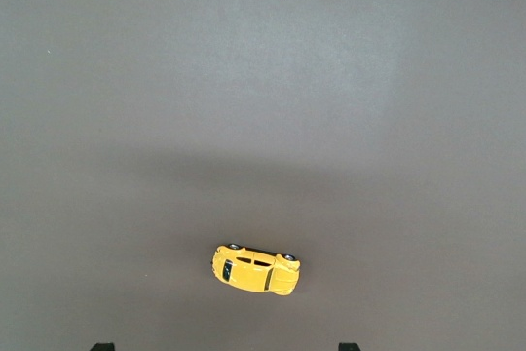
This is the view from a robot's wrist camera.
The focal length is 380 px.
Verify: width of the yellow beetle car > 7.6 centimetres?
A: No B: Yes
A: No
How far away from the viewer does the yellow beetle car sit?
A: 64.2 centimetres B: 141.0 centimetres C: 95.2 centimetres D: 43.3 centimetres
D: 43.3 centimetres
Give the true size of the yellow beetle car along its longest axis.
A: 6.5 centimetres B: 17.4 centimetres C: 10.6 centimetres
C: 10.6 centimetres
